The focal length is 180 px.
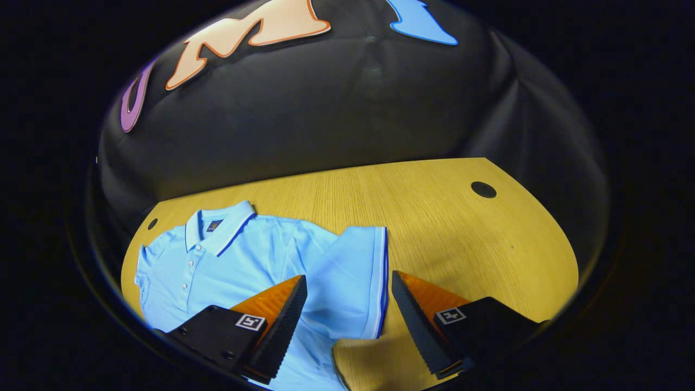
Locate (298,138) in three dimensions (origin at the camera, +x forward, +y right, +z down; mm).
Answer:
(310, -97, -137)

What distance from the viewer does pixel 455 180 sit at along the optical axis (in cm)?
30.6

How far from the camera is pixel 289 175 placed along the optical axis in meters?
0.37

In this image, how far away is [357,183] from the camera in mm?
325

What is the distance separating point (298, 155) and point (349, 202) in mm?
162

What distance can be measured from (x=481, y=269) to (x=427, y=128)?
0.33 meters

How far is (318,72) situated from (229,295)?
0.41 m

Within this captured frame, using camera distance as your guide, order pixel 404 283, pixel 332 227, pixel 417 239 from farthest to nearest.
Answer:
1. pixel 332 227
2. pixel 417 239
3. pixel 404 283

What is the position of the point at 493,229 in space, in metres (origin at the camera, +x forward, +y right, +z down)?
(0.194, 0.224, 0.052)

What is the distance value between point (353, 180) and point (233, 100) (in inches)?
12.09

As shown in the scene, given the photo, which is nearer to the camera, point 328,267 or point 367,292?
point 367,292

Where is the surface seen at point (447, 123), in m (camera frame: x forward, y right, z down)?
(0.318, 0.232, -0.204)

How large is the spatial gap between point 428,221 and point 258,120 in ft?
1.17

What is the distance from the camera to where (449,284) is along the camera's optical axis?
0.485 ft

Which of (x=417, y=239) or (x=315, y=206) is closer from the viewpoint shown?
(x=417, y=239)

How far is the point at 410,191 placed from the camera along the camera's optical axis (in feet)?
0.95

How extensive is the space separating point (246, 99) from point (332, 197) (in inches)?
10.64

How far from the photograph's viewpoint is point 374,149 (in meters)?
0.35

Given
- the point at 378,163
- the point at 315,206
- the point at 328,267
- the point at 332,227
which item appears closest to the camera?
the point at 328,267

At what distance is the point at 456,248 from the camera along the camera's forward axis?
18.5 centimetres

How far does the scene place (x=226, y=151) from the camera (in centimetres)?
29.4

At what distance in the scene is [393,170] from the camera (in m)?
0.35

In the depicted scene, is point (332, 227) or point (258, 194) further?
point (258, 194)
